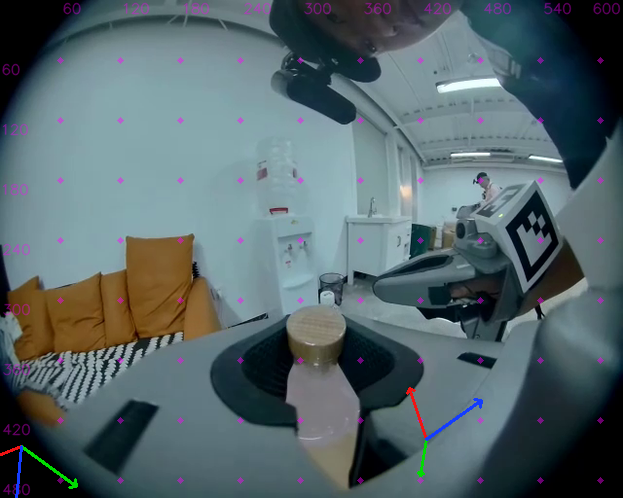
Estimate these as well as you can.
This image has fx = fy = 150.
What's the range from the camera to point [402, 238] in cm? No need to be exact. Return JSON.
{"value_cm": 174}
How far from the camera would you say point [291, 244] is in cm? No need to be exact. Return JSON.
{"value_cm": 91}
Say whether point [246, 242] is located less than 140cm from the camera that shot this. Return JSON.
{"value": true}
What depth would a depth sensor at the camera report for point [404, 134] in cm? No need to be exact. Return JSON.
{"value_cm": 281}
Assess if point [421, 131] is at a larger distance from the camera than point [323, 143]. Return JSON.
{"value": true}
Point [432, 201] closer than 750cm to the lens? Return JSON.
{"value": true}
